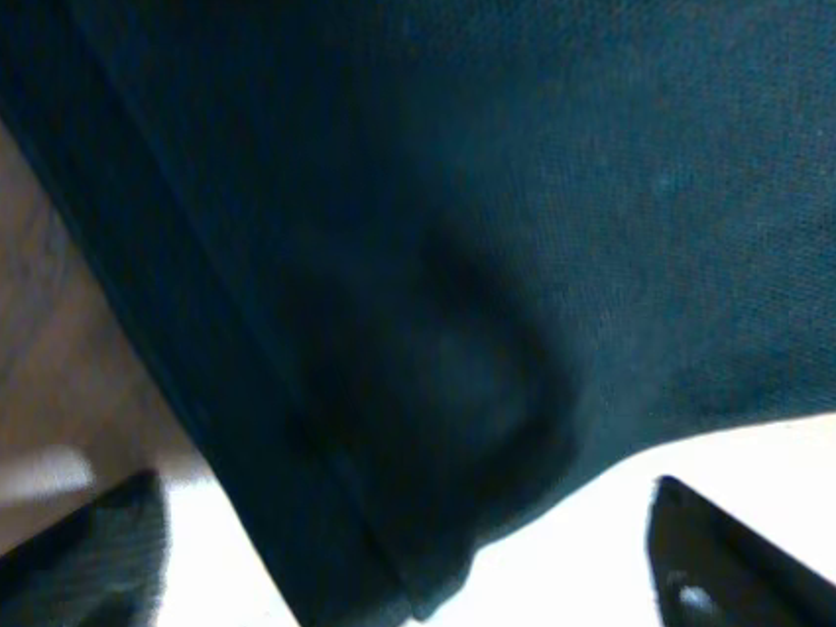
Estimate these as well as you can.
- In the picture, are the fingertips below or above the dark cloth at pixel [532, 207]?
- The fingertips appear below the dark cloth at pixel [532, 207] in the picture.
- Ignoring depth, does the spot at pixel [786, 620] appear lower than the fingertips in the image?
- Yes.
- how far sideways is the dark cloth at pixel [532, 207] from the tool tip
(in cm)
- Looks like 1.9 cm right.
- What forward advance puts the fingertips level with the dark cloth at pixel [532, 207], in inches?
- I'd say 0.8 in.
